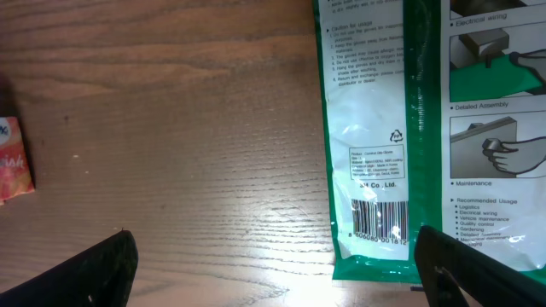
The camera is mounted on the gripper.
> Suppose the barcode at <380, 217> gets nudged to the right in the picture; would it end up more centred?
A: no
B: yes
A
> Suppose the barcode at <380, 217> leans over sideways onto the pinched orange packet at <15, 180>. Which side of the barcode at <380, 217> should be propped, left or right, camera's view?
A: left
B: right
A
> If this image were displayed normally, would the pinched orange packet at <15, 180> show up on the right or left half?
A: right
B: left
B
